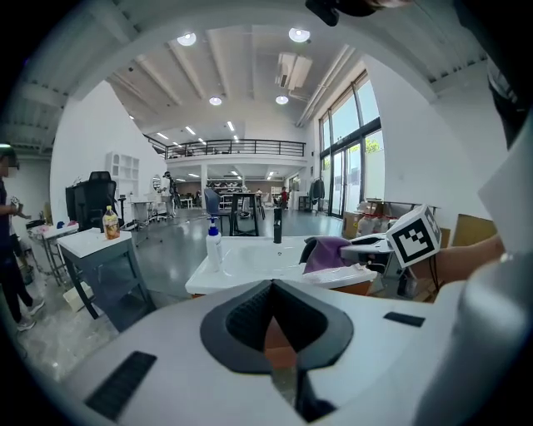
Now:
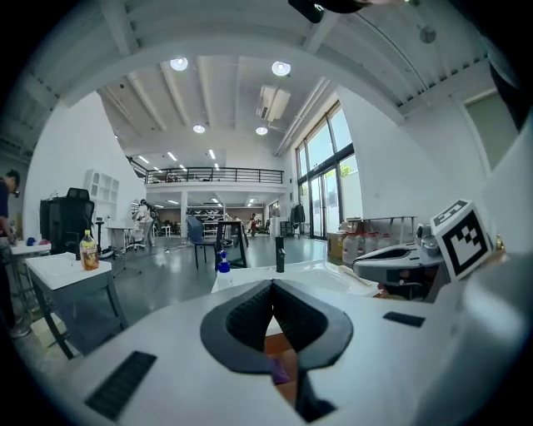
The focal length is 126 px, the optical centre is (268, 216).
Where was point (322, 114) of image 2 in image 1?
[348, 83]
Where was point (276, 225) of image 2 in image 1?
[295, 200]
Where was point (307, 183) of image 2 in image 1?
[330, 157]
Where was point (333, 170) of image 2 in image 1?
[358, 145]
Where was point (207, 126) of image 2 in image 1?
[224, 97]
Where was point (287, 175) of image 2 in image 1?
[309, 148]
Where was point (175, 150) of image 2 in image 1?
[193, 124]
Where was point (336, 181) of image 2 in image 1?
[360, 157]
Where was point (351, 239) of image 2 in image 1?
[368, 220]
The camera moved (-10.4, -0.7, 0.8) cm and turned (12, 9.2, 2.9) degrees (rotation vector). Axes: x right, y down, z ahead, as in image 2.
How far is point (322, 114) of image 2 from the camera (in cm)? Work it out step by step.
Same point in image 1: (348, 83)
Lens distortion: too large to triangulate
Depth by eye ≈ 355.1 cm
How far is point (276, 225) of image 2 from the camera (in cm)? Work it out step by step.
Same point in image 1: (295, 200)
Lens distortion: small
Corrected for the turn = (295, 200) rotated by (-12, -9.2, -2.9) degrees = (274, 226)
Parallax in x = 274 − 276 = -2 px, too small to triangulate
Depth by eye ≈ 655.6 cm
